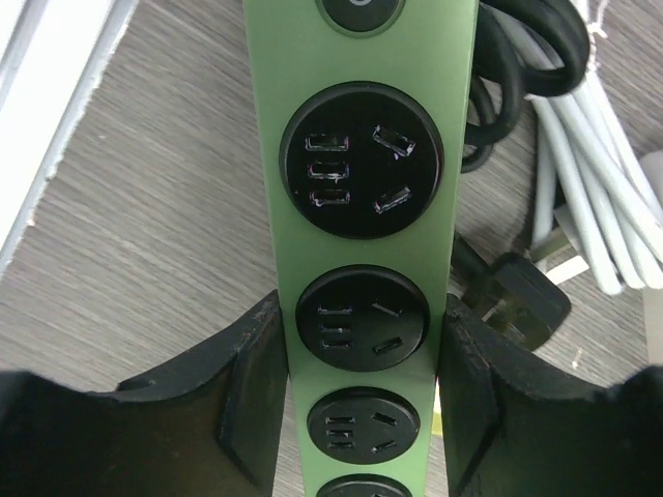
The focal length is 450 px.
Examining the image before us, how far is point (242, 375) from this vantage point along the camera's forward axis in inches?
3.59

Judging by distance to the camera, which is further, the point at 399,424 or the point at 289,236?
the point at 399,424

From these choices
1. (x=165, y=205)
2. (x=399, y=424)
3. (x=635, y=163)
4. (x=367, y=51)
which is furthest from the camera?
(x=165, y=205)

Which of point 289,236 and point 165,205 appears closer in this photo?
point 289,236

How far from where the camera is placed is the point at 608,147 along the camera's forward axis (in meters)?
0.156

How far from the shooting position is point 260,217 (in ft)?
0.641

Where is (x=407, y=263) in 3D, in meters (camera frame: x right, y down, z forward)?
(0.020, 0.004, 0.115)

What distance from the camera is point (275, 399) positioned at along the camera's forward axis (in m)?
0.122

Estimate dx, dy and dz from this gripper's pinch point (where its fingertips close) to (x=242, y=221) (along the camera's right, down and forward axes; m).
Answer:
(-0.047, -0.031, 0.047)

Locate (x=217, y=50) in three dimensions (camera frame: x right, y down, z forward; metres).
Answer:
(-0.045, -0.079, 0.181)

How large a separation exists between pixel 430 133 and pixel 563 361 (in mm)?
166

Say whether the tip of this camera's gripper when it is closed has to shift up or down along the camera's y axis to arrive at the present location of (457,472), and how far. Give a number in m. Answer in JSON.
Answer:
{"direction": "down", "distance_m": 0.034}

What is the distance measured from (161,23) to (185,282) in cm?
10.5

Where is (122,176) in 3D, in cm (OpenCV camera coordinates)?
(-8.7, -3.0, 19.4)

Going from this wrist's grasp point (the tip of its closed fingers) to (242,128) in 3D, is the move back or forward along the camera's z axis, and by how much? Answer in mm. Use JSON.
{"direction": "forward", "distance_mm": 38}

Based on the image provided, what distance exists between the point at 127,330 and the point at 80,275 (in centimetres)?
3.1

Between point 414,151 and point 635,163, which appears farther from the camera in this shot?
point 635,163

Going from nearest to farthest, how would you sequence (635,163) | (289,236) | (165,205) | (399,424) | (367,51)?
(367,51), (289,236), (399,424), (635,163), (165,205)

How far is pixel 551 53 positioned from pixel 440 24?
82mm

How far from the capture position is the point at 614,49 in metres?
0.176

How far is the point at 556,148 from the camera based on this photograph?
0.539ft

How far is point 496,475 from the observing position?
2.78 inches

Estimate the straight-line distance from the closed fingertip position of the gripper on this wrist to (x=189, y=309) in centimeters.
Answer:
9.3

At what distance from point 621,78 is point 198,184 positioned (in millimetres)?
184

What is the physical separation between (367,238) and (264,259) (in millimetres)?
100

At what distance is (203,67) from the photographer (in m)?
0.183

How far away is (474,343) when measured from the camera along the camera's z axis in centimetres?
9.7
